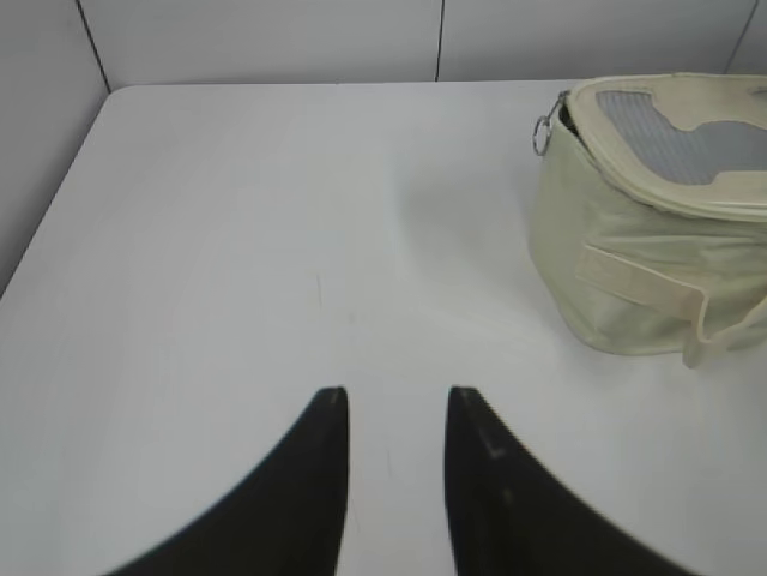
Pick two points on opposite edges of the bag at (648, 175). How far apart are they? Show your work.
Physical span ≈ 17.9 cm
Endpoints: (648, 77), (648, 353)
Apparent span = 353 − 77 = 276 px
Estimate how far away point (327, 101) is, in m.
0.64
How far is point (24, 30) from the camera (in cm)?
51.5
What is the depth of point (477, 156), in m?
0.58
